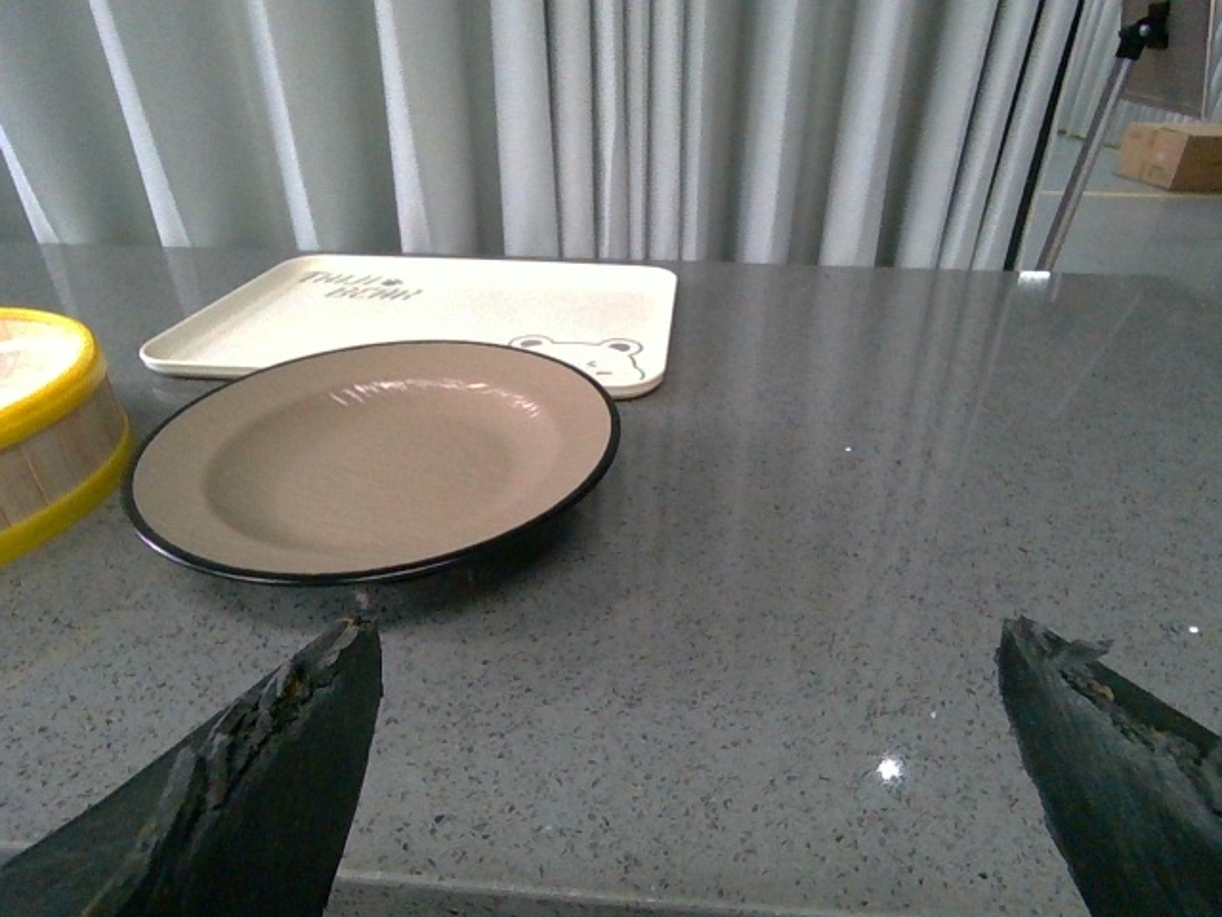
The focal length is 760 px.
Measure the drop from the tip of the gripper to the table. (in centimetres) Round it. 15 cm
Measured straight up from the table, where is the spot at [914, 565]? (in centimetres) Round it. 0 cm
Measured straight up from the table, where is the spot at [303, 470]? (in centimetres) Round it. 2 cm
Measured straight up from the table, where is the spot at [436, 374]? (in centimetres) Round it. 4 cm
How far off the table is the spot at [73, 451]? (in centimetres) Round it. 3 cm
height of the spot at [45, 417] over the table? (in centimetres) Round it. 6 cm
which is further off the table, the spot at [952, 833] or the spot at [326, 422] the spot at [326, 422]
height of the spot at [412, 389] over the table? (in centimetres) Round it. 3 cm
